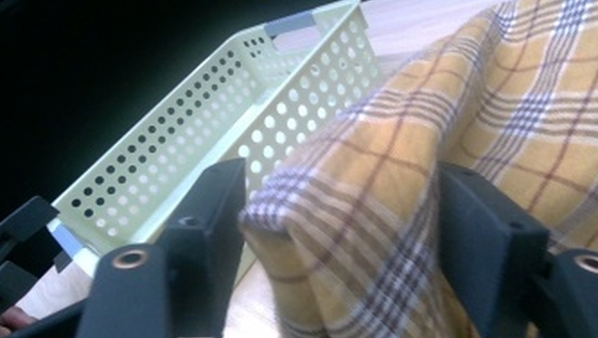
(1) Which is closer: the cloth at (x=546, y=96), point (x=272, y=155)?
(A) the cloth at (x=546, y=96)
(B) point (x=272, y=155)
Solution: A
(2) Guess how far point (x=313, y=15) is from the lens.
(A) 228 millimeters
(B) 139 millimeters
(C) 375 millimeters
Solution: C
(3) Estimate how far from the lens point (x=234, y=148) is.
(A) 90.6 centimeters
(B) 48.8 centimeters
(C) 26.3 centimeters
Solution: C
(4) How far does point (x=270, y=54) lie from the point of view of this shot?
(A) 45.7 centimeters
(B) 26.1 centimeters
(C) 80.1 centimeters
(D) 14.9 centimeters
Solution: A
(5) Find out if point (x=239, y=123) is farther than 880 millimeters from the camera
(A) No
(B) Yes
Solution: A
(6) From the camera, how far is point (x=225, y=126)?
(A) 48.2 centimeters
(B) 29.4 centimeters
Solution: A
